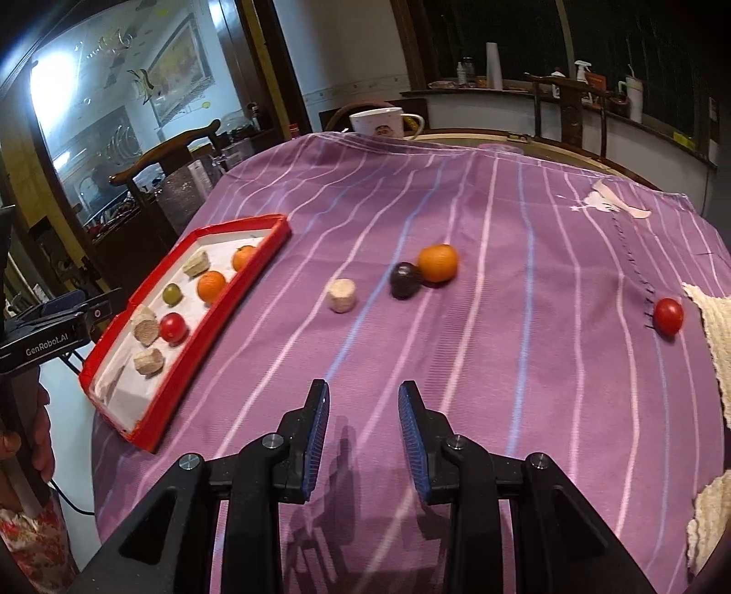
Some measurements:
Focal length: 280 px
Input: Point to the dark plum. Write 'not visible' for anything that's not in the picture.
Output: (405,280)
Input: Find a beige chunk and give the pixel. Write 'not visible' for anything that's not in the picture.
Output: (341,295)
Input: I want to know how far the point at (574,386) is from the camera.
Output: 137 mm
